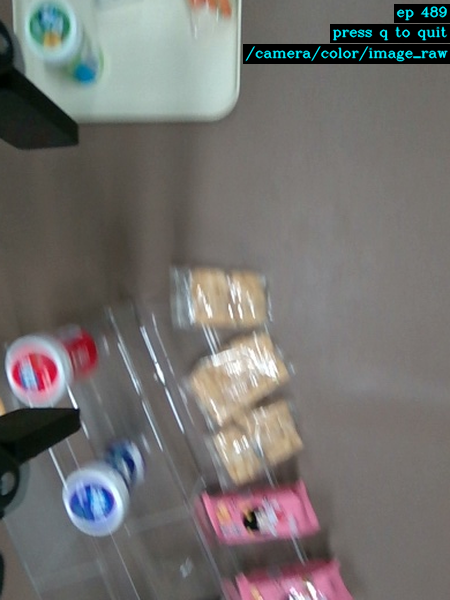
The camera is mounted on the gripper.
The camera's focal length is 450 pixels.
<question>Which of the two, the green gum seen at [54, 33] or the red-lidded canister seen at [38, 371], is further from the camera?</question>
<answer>the green gum</answer>
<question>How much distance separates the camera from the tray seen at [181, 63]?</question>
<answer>52.1 centimetres</answer>
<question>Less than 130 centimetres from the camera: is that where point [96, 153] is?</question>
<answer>yes</answer>
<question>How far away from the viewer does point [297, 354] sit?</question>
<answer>53.9 centimetres</answer>
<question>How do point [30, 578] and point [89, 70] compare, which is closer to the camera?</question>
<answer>point [89, 70]</answer>
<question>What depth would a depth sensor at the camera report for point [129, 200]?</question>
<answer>54.2 centimetres</answer>
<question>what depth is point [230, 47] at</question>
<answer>51.5 centimetres</answer>
